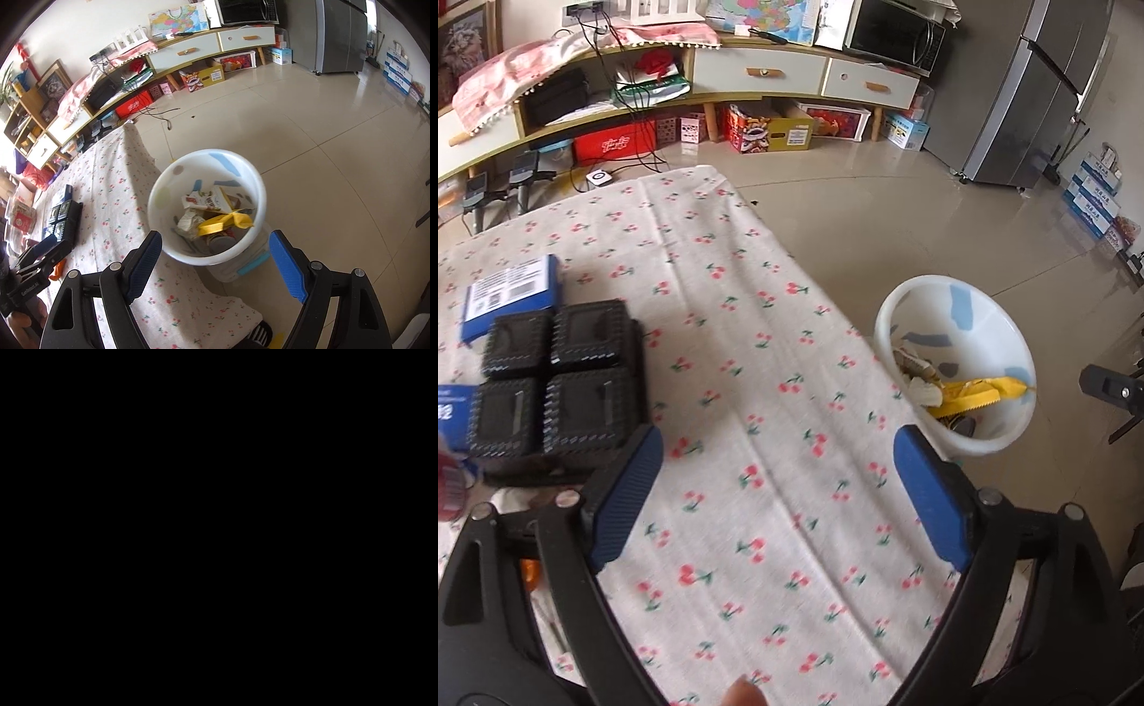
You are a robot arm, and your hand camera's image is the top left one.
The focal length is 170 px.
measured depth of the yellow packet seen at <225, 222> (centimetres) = 23.2
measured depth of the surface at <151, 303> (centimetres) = 17.2
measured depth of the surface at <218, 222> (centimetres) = 23.9
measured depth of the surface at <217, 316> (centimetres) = 22.8
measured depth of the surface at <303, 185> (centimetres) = 53.8
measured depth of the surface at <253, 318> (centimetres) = 25.4
